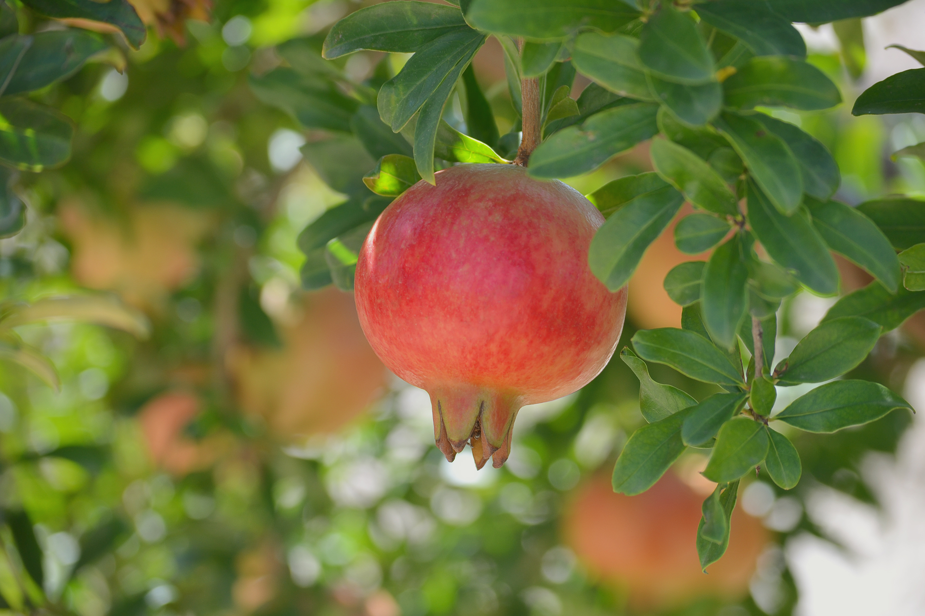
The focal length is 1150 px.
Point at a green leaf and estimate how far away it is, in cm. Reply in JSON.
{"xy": [841, 406], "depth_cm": 39.4}
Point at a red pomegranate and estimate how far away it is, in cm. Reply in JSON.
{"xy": [485, 298], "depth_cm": 37.1}
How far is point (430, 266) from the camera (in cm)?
37.8
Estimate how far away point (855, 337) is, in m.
0.392
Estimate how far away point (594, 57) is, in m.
0.350
